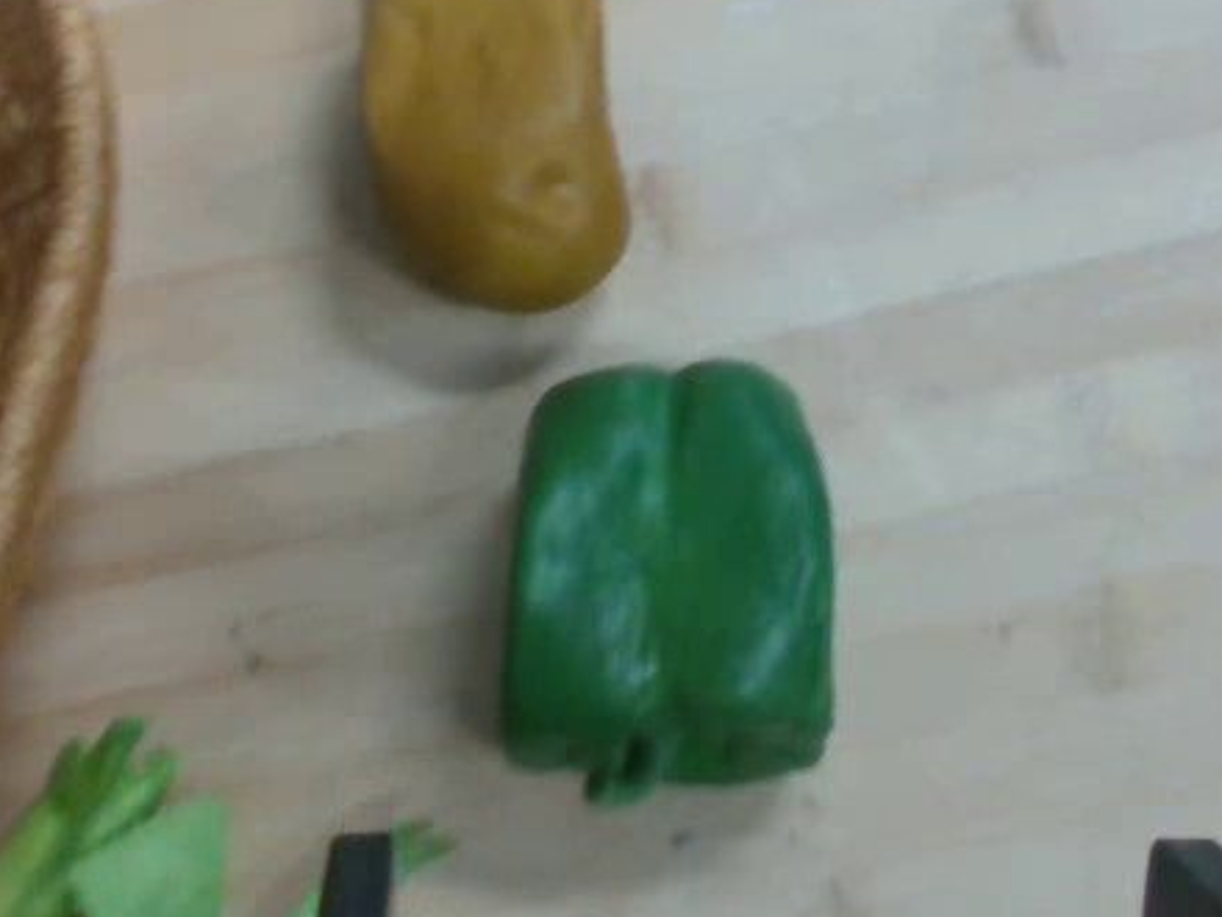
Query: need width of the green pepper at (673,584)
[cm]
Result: 5.7 centimetres
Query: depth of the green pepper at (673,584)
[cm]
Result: 30.3 centimetres
